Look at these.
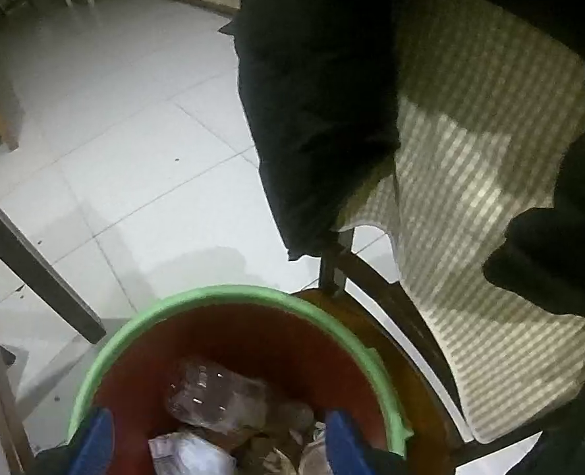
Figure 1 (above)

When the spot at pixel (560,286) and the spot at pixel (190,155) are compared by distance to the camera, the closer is the spot at pixel (560,286).
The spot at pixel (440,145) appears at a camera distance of 333 millimetres.
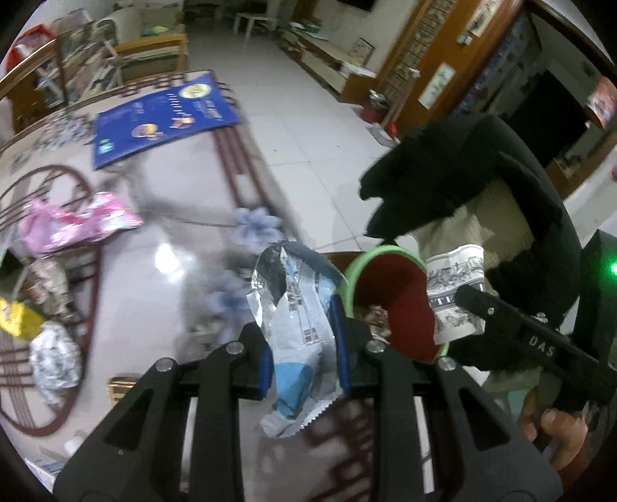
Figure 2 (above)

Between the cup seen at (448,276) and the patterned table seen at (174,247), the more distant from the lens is the patterned table.
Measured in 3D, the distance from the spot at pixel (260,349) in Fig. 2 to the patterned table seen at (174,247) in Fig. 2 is 207 millimetres.
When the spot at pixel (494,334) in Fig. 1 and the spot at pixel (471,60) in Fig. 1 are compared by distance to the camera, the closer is the spot at pixel (471,60) in Fig. 1.
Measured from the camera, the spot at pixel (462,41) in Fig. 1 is 271 millimetres away.
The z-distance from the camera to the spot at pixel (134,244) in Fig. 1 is 1214 millimetres.
